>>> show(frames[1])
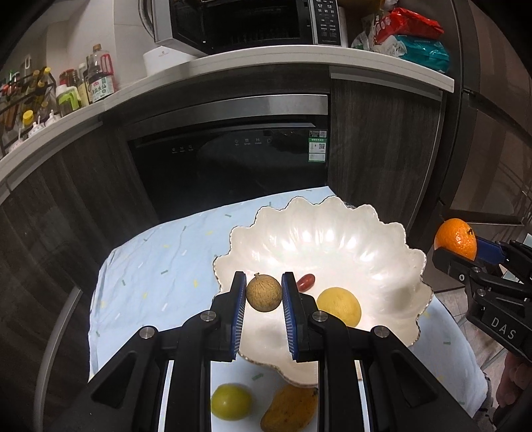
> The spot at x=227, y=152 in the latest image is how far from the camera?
20.0in
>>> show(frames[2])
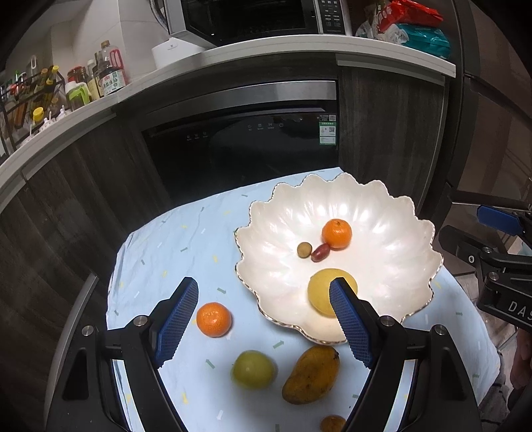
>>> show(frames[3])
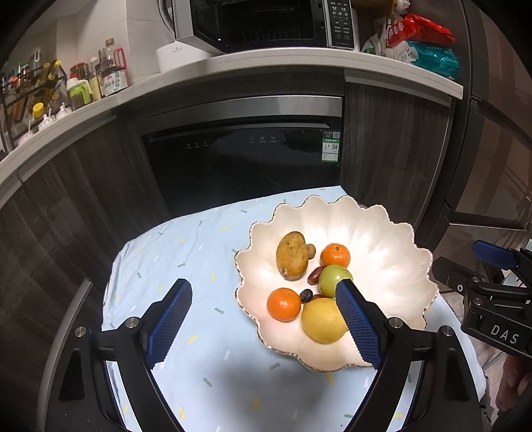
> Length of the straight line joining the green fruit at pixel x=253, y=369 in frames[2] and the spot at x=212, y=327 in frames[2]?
3.0in
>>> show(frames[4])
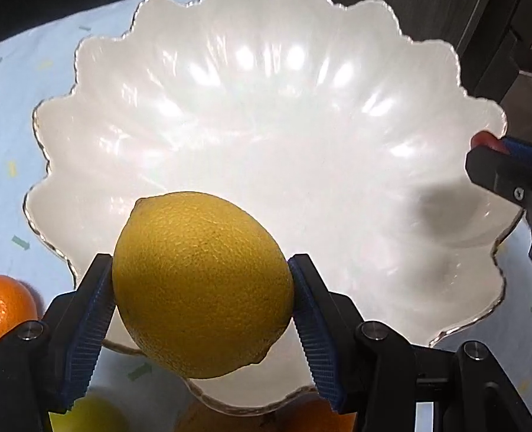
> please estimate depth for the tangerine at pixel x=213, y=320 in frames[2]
8.8in
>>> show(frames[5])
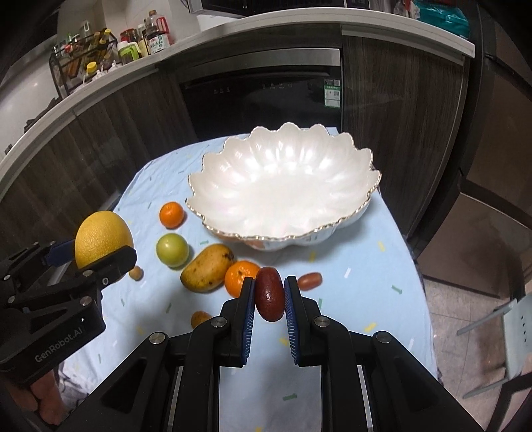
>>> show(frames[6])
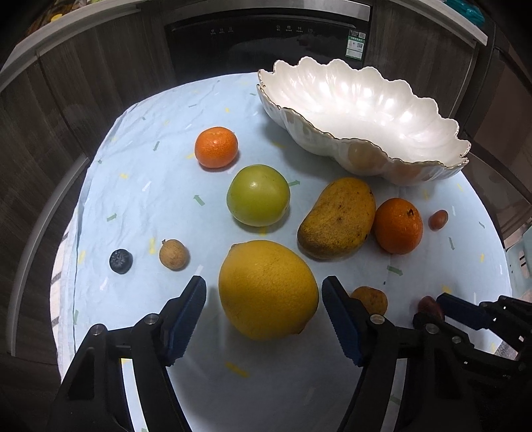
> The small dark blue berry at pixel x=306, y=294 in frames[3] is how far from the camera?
10.4in
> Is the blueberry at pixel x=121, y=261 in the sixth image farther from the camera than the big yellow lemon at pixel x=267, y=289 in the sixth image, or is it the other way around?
the blueberry
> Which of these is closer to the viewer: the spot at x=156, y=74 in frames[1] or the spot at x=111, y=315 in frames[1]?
the spot at x=111, y=315 in frames[1]
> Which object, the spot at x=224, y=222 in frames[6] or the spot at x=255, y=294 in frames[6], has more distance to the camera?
the spot at x=224, y=222 in frames[6]
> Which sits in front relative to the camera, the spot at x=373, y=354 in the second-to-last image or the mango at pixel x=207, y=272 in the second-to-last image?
the spot at x=373, y=354 in the second-to-last image
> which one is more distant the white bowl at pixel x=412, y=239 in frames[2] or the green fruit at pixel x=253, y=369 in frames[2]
the white bowl
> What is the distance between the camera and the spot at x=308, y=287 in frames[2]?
8.8in
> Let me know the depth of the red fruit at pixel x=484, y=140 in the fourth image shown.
6.0in
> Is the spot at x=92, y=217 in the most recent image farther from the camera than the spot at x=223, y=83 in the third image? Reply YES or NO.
NO
